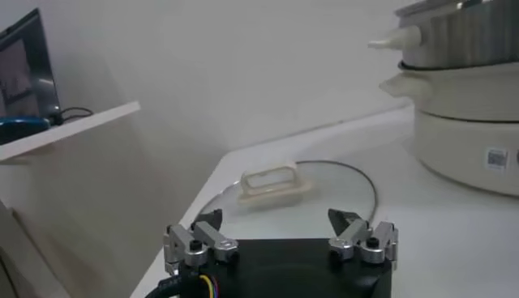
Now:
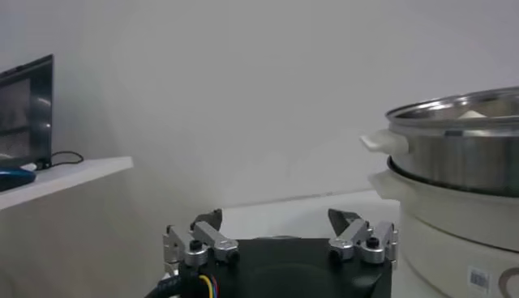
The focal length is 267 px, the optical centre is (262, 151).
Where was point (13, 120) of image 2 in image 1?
[16, 85]
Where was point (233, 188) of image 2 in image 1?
[244, 129]
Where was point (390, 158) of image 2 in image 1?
[401, 61]
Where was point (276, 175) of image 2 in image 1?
[285, 110]
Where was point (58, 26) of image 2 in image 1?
out of view
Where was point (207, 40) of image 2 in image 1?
out of view
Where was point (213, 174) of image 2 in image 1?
[222, 117]
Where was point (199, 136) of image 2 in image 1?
[202, 80]
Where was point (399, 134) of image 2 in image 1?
[410, 25]
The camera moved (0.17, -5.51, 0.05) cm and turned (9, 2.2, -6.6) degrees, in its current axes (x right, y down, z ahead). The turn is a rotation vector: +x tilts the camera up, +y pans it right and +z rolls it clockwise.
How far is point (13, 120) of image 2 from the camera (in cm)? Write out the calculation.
Match in image 1: (16, 85)
Lens distortion: small
Corrected for the turn = (16, 85) rotated by (-9, -2.2, 6.6) degrees = (12, 98)
Shift in y = 98 − 120 = -22 px
Pixels from centre = 98 − 151 = -53 px
Depth = (focal length × move down − pixels from centre × move ahead) ÷ shift = (267 × (-5.51) − (-53) × 0.05) ÷ (-22) = (-1471.17 − (-2.65)) ÷ (-22) = -1468.52 ÷ (-22) = 66.8 cm
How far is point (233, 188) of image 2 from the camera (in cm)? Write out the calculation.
Match in image 1: (244, 129)
Lens distortion: small
Corrected for the turn = (244, 129) rotated by (-9, -2.2, 6.6) degrees = (234, 168)
Shift in y = 168 − 188 = -20 px
Pixels from centre = 168 − 151 = 17 px
Depth = (focal length × move down − pixels from centre × move ahead) ÷ shift = (267 × (-5.51) − 17 × 0.05) ÷ (-20) = (-1471.17 − 0.85) ÷ (-20) = -1472.02 ÷ (-20) = 73.6 cm
